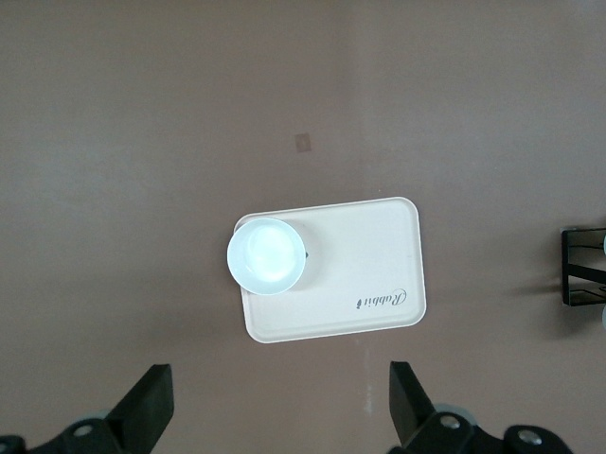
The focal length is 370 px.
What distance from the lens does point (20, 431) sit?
62.6cm

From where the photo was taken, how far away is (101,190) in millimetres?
598

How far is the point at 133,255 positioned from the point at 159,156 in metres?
0.170

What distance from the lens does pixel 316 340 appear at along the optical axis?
0.626m

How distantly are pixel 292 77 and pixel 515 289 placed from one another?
52.0cm

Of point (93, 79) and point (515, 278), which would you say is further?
point (515, 278)

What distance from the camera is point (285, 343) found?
0.625m

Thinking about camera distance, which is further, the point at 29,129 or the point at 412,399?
the point at 29,129

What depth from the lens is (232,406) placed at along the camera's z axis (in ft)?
2.071

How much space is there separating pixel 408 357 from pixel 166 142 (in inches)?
21.41

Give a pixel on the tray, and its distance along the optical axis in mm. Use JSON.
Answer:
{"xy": [360, 283], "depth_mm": 618}

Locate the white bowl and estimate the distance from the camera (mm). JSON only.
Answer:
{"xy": [267, 254], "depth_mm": 593}

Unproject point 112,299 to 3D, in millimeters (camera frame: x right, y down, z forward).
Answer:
(-325, 115, 612)

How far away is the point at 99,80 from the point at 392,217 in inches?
20.60

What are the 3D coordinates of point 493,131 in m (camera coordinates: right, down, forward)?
(0.312, -0.165, 0.605)

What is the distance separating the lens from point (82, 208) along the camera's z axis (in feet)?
1.967

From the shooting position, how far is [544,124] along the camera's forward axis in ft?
1.987

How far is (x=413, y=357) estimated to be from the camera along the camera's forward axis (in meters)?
0.631

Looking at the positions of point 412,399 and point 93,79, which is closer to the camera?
point 412,399
